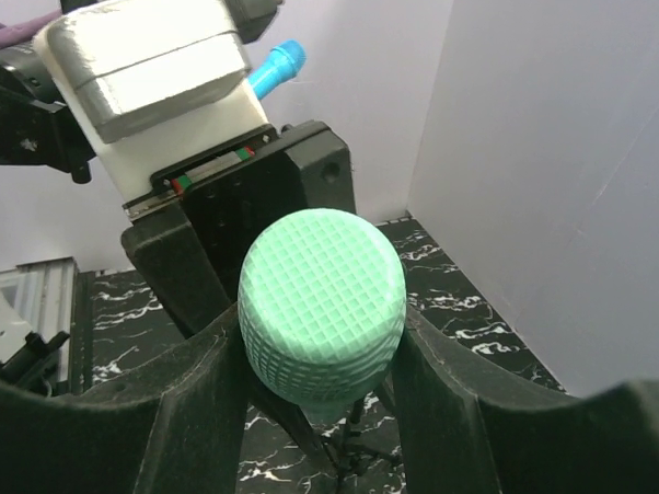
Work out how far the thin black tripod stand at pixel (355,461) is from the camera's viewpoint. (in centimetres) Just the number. 49.7
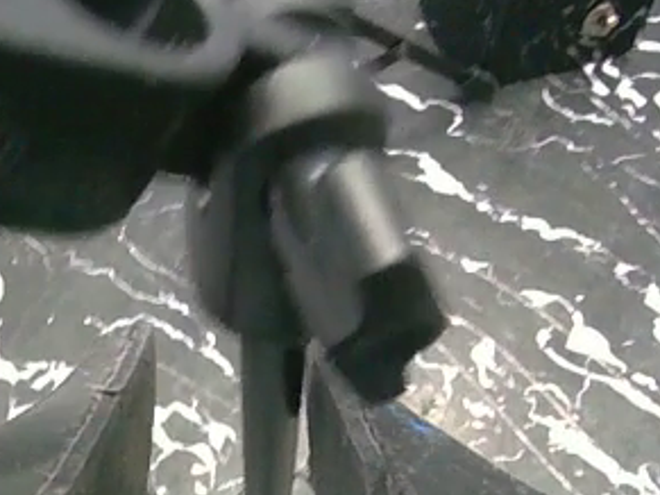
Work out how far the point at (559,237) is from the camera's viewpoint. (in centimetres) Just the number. 44.9
